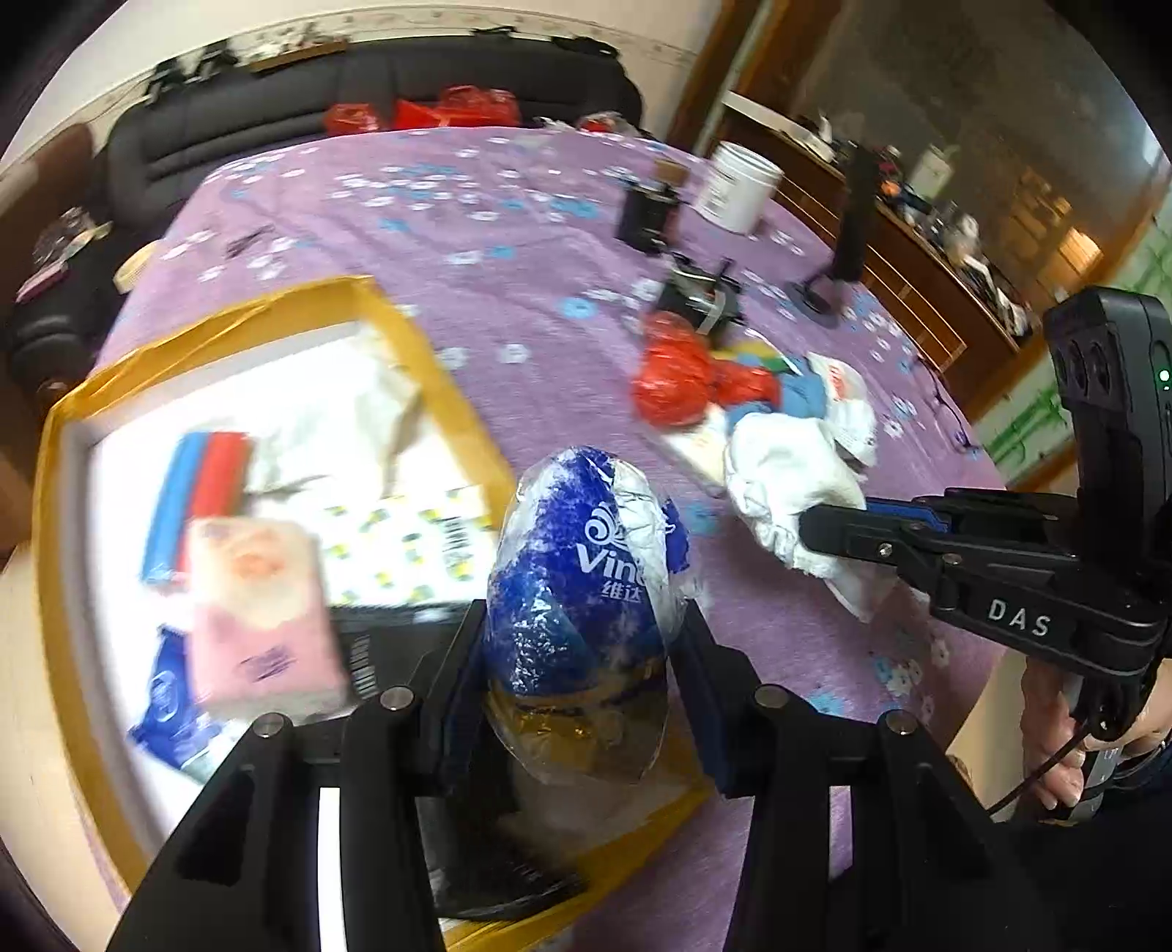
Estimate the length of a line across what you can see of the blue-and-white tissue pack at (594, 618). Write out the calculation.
Actual span ≈ 4.4 cm
Edge pixels: (488, 604), (673, 629)
Span in the image = √((673 − 488)² + (629 − 604)²) = 187 px
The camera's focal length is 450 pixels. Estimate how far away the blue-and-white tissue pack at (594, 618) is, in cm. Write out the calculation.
Depth = focal length × actual span ÷ span in the image = 450 × 4.4 ÷ 187 = 10.6 cm
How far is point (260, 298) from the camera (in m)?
0.192
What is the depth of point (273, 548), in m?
0.142
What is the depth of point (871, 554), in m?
0.133
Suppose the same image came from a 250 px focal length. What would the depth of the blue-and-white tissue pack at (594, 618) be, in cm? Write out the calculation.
Depth = focal length × actual span ÷ span in the image = 250 × 4.4 ÷ 187 = 5.9 cm
